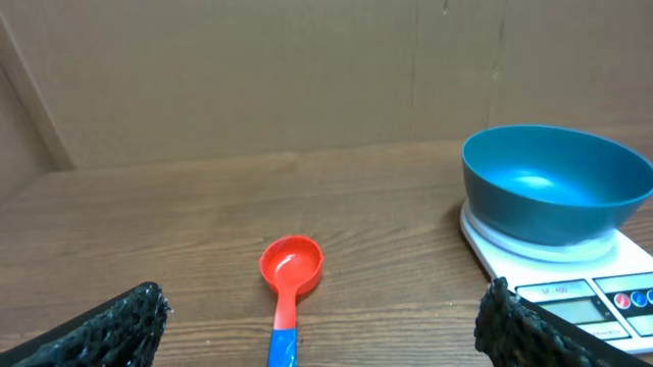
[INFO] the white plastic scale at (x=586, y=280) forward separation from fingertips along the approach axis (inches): 6.3
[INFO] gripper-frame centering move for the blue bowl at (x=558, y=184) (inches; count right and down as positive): 10.8, 3.9
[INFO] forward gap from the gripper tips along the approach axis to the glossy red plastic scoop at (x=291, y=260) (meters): 0.220
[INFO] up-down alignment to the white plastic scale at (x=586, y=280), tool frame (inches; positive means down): 5.5
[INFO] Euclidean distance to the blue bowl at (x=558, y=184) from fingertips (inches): 15.9
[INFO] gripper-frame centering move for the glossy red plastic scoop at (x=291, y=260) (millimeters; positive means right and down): -40, 163
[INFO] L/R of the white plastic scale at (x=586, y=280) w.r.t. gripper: right
